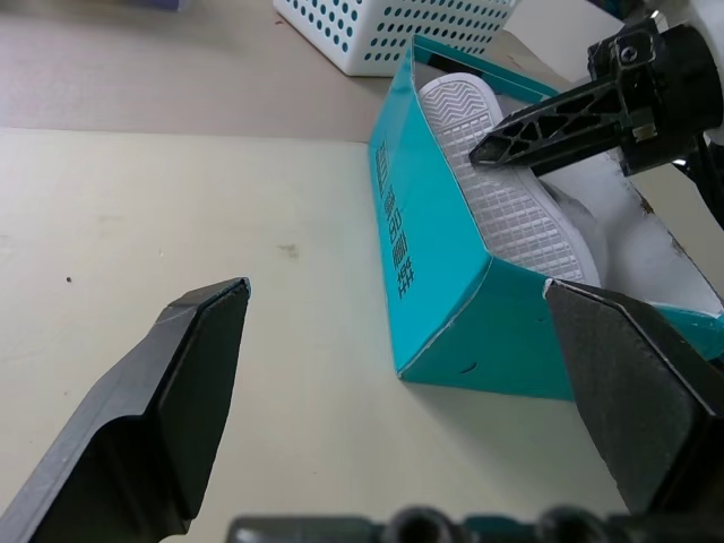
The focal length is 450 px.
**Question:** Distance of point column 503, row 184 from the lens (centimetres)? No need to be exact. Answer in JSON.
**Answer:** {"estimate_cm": 20}

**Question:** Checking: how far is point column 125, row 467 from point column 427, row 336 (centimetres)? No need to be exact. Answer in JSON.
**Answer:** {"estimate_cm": 12}

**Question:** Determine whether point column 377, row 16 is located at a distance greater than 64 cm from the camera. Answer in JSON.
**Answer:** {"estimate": false}

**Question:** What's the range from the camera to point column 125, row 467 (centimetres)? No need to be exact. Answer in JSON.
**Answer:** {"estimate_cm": 6}

